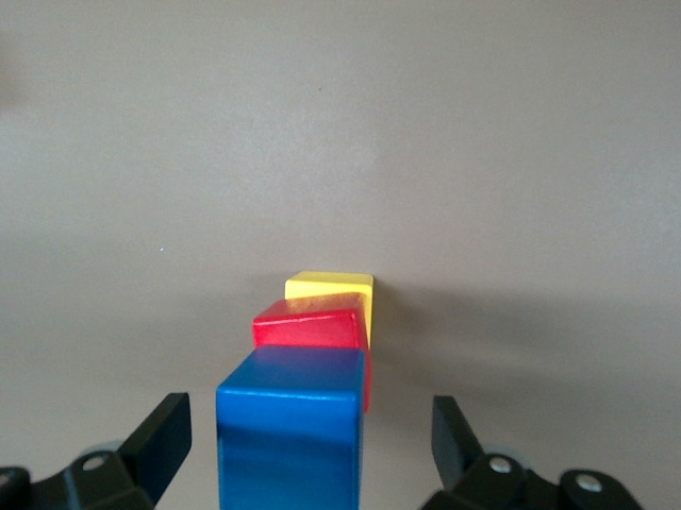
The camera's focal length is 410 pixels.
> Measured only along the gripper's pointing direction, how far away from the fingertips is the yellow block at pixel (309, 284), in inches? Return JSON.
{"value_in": 2.8}
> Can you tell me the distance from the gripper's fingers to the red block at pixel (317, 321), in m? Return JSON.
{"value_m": 0.036}
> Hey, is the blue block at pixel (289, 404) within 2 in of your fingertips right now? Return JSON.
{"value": true}
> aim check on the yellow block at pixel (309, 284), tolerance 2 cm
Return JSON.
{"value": false}
